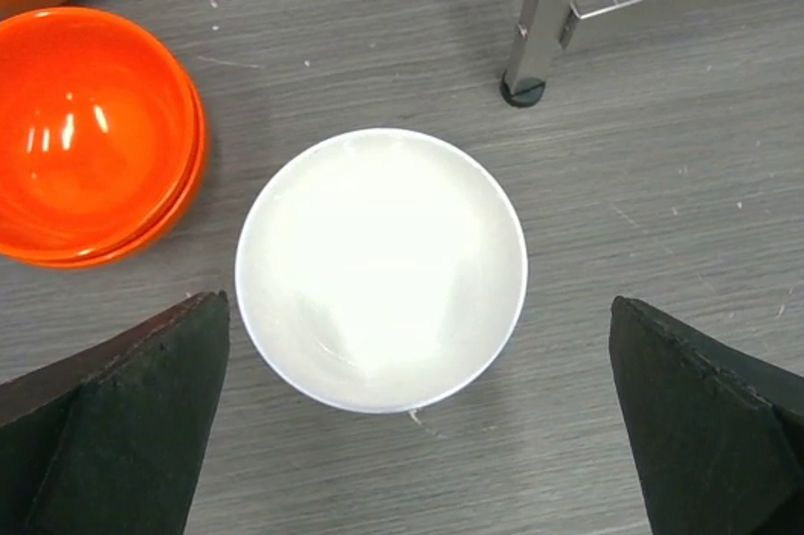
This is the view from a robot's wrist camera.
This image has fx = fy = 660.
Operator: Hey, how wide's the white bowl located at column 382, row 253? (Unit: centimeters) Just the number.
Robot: 11.6
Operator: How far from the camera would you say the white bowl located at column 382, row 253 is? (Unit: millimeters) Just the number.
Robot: 307
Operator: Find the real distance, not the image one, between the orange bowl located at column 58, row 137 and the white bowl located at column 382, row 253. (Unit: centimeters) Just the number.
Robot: 15.6
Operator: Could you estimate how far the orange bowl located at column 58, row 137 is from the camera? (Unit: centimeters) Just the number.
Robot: 29.8
